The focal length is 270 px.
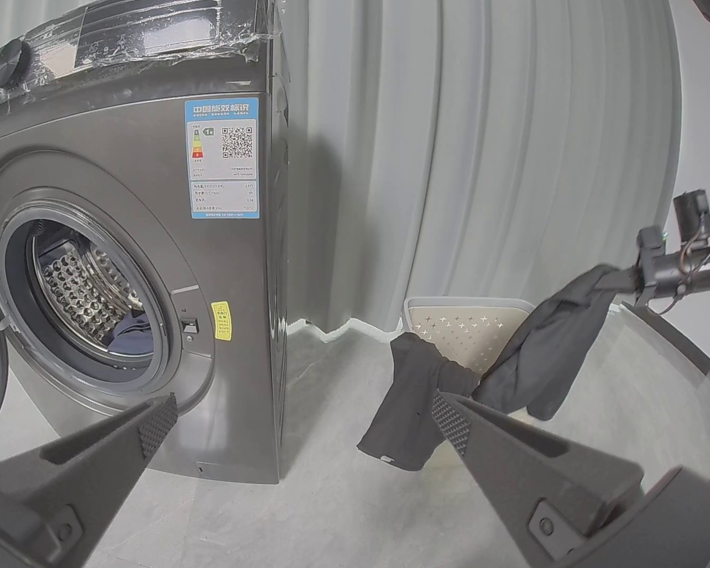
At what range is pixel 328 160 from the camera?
2.461 ft

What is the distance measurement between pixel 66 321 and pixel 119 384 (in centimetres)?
18.8

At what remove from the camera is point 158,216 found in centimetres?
22.0

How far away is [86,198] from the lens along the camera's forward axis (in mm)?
197

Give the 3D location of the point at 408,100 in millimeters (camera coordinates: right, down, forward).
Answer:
(179, -538, 712)

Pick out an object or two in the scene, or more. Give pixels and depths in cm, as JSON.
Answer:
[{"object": "drum", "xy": [91, 294], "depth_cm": 47.7}]

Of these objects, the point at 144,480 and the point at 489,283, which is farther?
the point at 489,283

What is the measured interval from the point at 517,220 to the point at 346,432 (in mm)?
991

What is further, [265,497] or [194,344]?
[265,497]

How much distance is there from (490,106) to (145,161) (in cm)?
104.0

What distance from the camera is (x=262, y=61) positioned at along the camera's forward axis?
0.175m

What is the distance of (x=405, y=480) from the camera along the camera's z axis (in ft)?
1.938

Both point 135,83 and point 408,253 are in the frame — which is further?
point 408,253

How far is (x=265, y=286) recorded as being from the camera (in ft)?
0.911

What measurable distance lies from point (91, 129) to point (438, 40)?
2.846ft

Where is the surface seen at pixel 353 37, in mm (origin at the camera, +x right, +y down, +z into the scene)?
(29, -650, 561)

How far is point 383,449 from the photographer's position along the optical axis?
0.509 meters

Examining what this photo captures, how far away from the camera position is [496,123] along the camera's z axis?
822 mm
